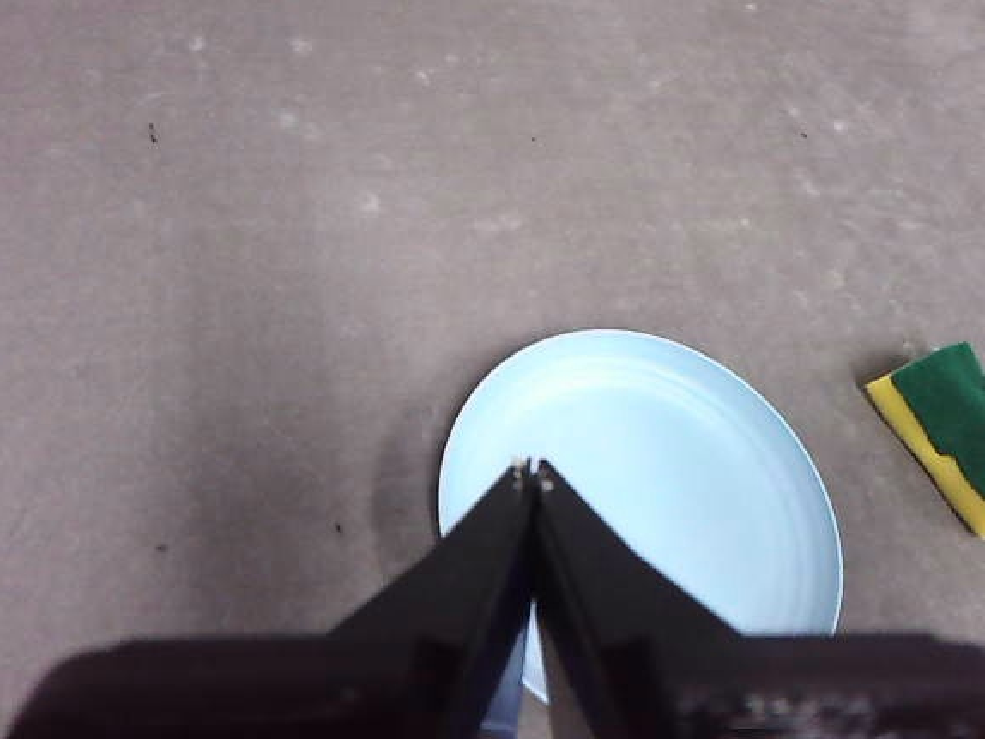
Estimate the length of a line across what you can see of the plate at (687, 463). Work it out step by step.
Real size ≈ 19.7 cm
Edge pixels: (464, 407), (836, 528)
Size in pixels = √((836 − 464)² + (528 − 407)²) = 391 px
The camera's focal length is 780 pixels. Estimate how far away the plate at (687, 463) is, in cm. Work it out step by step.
Distance = focal length × real size ÷ size in pixels = 780 × 19.7 ÷ 391 = 39.3 cm
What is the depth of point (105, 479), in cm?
34.8
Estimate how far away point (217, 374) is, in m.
0.389
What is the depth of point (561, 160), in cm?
53.9
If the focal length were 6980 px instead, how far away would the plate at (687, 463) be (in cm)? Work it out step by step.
Distance = focal length × real size ÷ size in pixels = 6980 × 19.7 ÷ 391 = 351.7 cm
